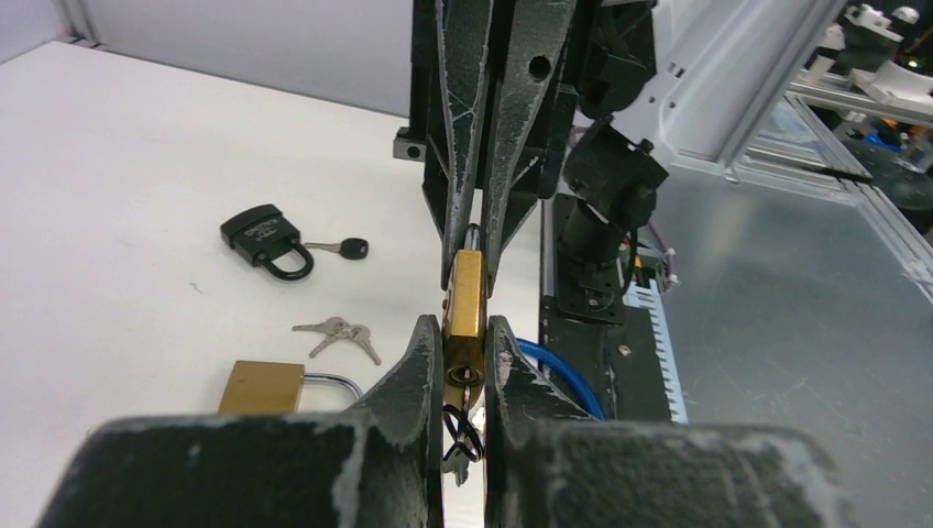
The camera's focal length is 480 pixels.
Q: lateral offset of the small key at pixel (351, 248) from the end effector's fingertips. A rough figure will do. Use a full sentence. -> The left/right displacement of the small key at pixel (351, 248) relative to the tool tip is 12 cm left.
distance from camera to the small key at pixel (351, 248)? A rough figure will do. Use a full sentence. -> Measured from the camera, the small key at pixel (351, 248) is 47 cm away.
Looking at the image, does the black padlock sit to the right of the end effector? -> No
